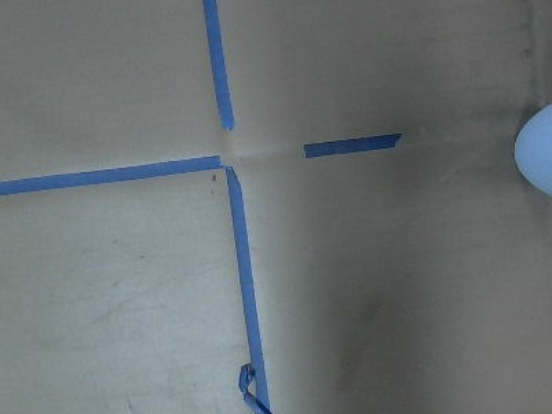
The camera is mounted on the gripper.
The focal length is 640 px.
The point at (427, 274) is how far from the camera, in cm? ~48.4 centimetres
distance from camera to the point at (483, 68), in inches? ~18.4 inches
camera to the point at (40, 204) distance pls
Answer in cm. ~49.3 centimetres
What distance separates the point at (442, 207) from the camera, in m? ~0.479 metres
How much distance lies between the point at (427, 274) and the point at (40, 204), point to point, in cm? ~29.9 centimetres
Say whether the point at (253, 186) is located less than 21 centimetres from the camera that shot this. No
